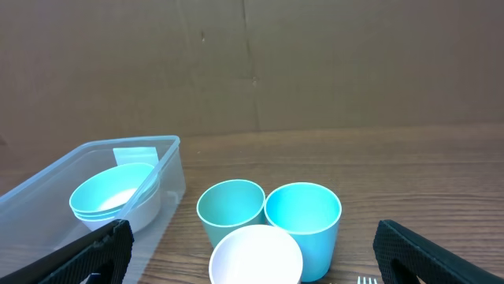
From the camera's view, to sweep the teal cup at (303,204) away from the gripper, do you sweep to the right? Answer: yes
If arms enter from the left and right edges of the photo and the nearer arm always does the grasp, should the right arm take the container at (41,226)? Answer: no
